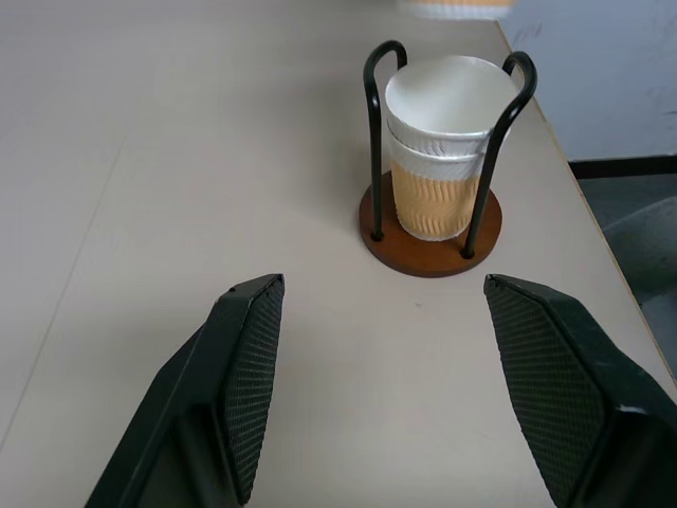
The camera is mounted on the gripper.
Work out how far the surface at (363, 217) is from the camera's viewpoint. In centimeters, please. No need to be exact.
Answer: 32 cm
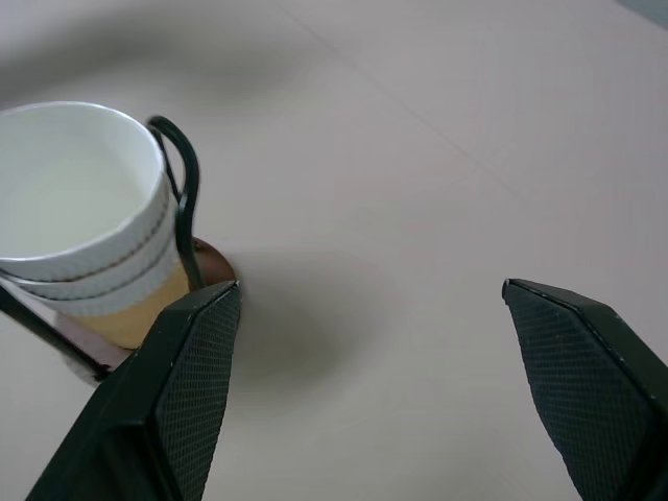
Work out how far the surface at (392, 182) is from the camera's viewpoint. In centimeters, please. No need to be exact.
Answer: 33 cm
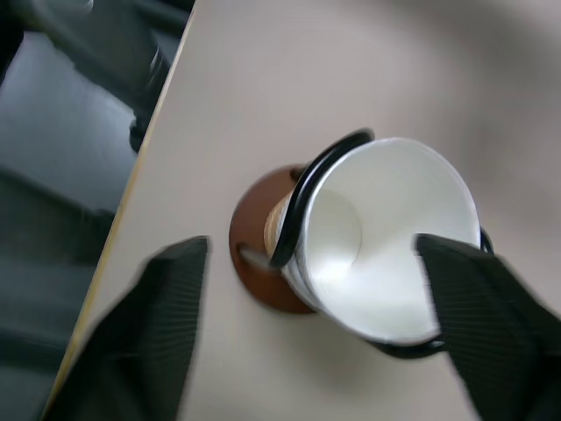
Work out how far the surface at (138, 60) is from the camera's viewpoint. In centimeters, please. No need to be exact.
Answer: 43 cm
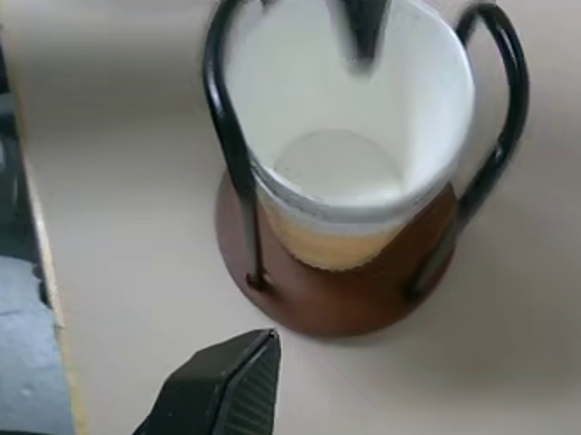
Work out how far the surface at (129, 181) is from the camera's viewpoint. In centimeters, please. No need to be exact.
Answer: 33 cm
